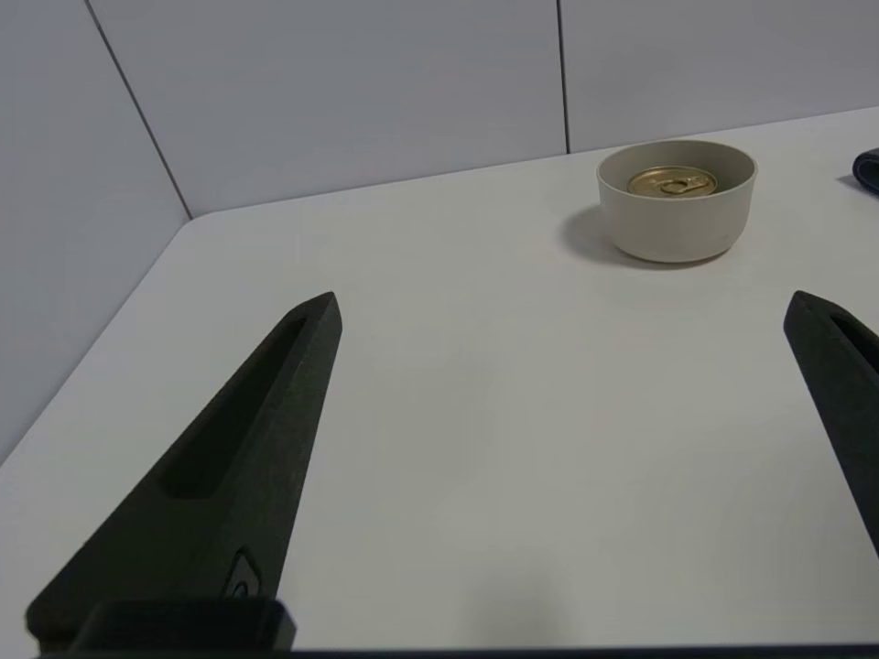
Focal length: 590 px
Guess how far the can is from the lens. approximately 461 millimeters
Do you know how wide the bowl is? approximately 102 millimeters
Give the depth of the bowl relative to the camera. approximately 400 millimeters
Quick check: how far is the bowl at pixel (677, 229) from the can at pixel (672, 179)? approximately 79 millimeters
